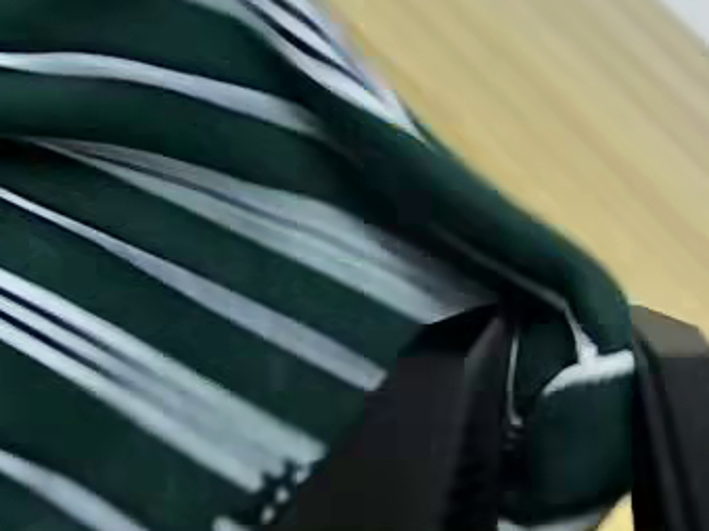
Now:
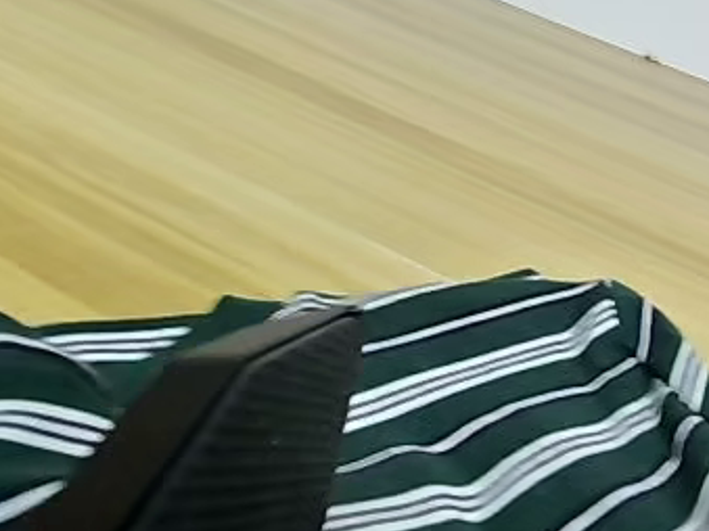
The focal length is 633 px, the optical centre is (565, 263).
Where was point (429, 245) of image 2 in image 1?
hidden
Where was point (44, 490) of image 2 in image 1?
out of view
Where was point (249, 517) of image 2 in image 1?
on the gripper
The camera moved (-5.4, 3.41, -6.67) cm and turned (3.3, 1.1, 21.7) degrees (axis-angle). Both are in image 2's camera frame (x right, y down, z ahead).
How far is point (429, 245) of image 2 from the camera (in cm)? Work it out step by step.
In image 1: hidden, so can't triangulate
Depth by eye ~ 23.8 cm
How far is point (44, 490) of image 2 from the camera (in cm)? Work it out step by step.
In image 1: out of view, so can't triangulate
Depth by eye ~ 11.6 cm
